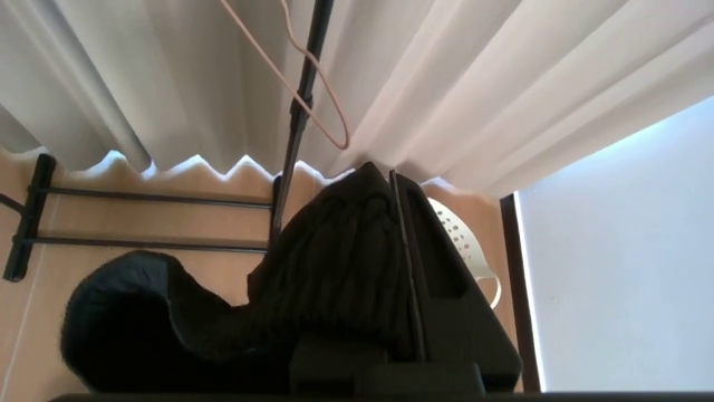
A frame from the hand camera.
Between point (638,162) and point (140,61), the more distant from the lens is point (638,162).
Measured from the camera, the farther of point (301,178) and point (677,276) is point (301,178).
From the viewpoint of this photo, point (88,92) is 81 centimeters away.
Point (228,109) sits 96 centimeters from the camera.
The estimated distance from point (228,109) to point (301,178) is 44 centimeters.
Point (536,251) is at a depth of 135 centimeters.
